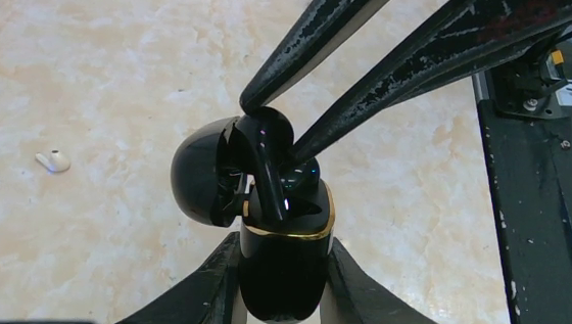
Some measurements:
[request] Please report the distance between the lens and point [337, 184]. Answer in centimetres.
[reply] 39.4 centimetres
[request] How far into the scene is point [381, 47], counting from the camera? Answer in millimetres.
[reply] 507 millimetres
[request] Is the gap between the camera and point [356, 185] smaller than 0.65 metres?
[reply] yep
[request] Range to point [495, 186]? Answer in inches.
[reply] 16.2 inches
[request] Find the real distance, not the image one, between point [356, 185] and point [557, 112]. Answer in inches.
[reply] 9.5 inches
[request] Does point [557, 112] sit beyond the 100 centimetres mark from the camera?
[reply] nope
